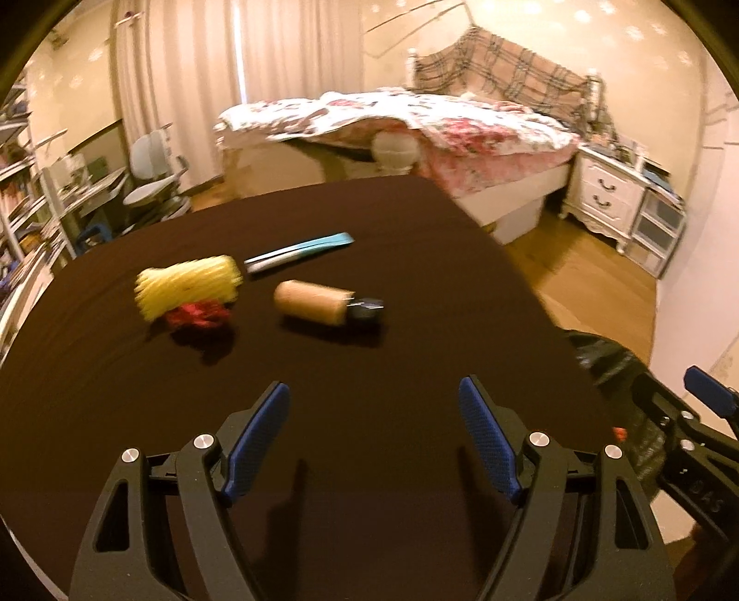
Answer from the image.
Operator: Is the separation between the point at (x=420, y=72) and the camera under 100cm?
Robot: No
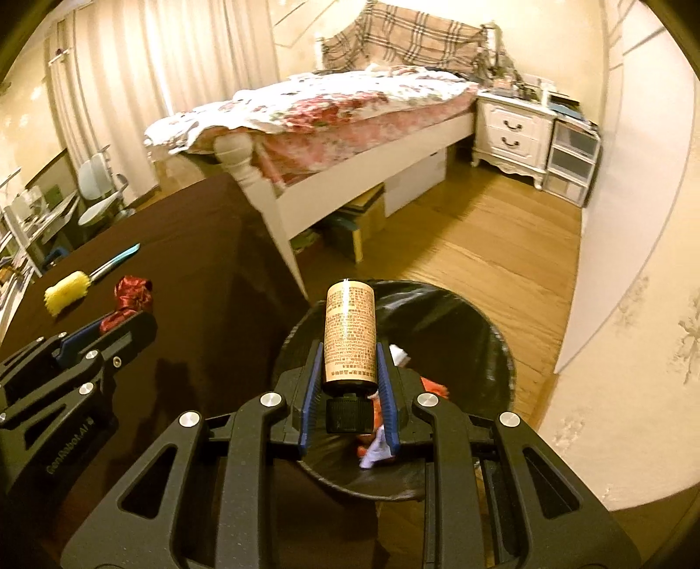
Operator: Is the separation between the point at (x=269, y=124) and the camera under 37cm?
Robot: No
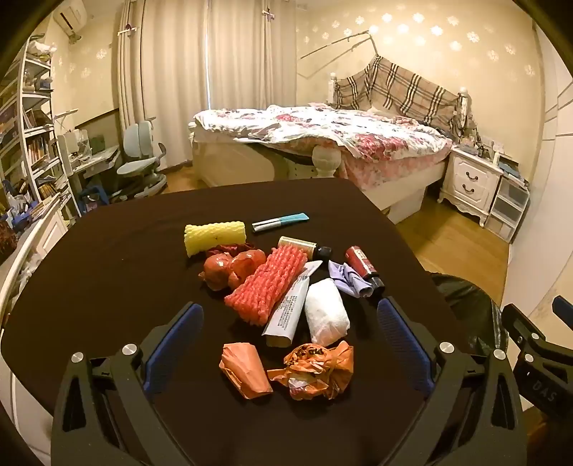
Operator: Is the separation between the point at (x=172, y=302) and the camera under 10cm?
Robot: No
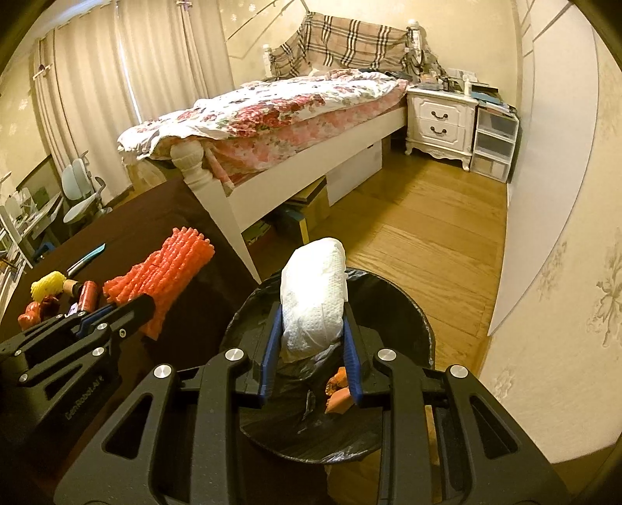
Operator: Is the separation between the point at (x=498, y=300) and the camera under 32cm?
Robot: No
